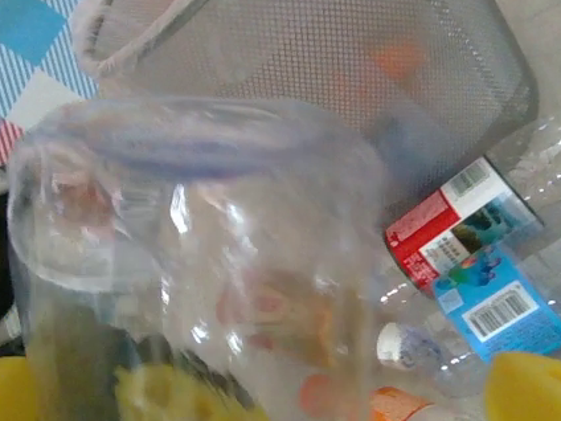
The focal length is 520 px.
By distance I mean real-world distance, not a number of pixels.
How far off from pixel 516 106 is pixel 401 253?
14.4 cm

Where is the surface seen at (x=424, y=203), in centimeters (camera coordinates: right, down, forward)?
(10.2, -0.6, 37.5)

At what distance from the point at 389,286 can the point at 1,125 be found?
58.2 centimetres

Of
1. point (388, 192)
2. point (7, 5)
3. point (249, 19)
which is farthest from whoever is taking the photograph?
point (7, 5)

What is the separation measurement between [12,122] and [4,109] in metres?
0.020

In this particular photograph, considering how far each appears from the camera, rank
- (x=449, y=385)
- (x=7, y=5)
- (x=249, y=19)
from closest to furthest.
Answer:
(x=249, y=19)
(x=449, y=385)
(x=7, y=5)

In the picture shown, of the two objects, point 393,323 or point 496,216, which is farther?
point 393,323

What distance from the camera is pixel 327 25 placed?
274 millimetres

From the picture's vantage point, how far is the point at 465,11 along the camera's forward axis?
1.085 feet

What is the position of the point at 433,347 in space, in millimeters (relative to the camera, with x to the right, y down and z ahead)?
(96, 86, 337)

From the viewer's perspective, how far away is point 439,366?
332 millimetres

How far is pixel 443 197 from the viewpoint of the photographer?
1.187 feet

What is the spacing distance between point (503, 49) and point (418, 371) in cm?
23.1

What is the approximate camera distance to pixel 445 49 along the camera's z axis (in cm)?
32.9

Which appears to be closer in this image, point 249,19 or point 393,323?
point 249,19

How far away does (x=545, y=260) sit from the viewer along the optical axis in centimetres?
29.8

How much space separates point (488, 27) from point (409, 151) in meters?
0.100

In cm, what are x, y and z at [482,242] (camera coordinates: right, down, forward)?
(13.1, 2.1, 34.7)

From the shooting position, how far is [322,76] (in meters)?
0.300

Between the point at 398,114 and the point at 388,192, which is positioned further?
the point at 388,192

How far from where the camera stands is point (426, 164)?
14.81 inches

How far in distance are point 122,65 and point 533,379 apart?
0.851 ft

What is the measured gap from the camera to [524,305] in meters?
0.291
